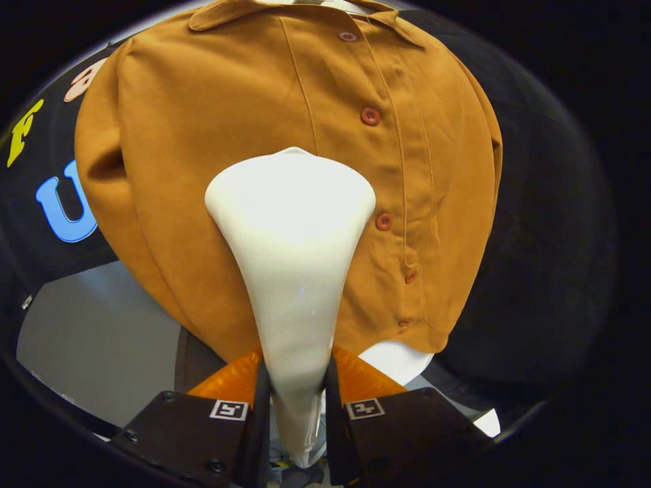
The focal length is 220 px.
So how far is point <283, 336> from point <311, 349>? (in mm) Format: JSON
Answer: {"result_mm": 17}
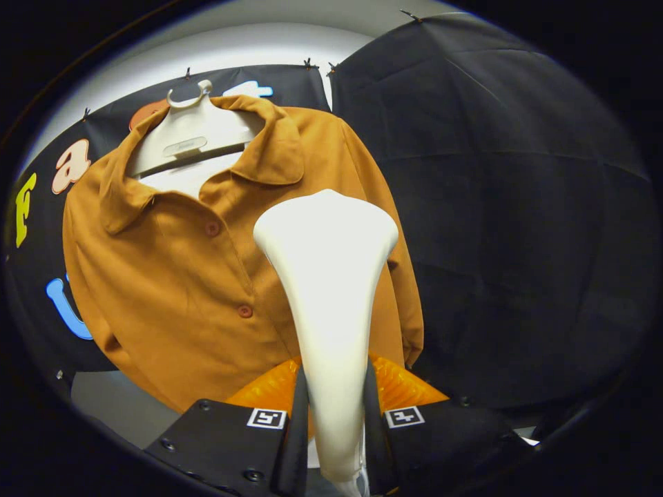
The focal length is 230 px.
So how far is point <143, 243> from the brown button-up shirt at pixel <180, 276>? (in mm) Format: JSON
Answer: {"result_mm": 56}
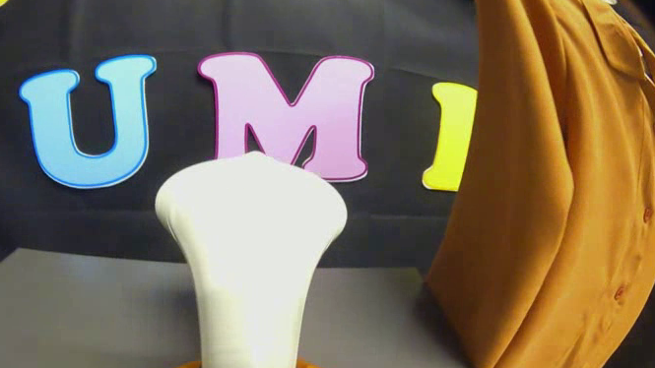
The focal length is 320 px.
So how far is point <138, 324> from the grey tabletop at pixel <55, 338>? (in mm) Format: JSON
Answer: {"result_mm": 84}
